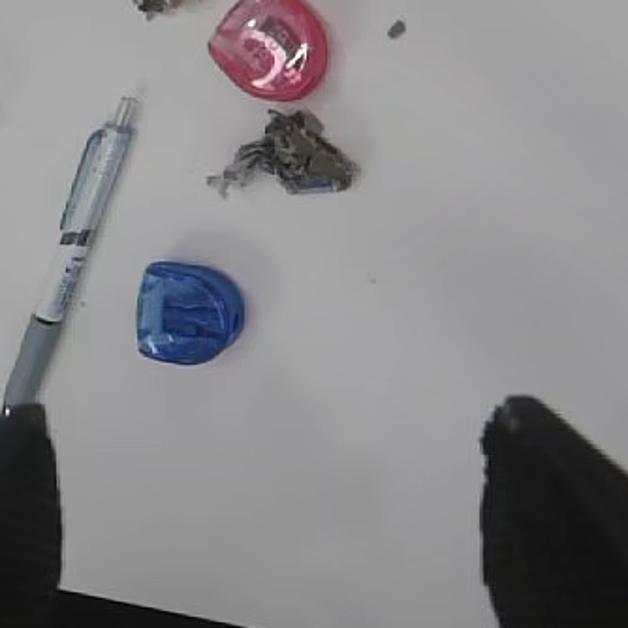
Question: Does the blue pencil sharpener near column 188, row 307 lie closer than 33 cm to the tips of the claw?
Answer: yep

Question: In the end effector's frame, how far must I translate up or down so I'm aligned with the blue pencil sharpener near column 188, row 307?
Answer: down 9.6 cm

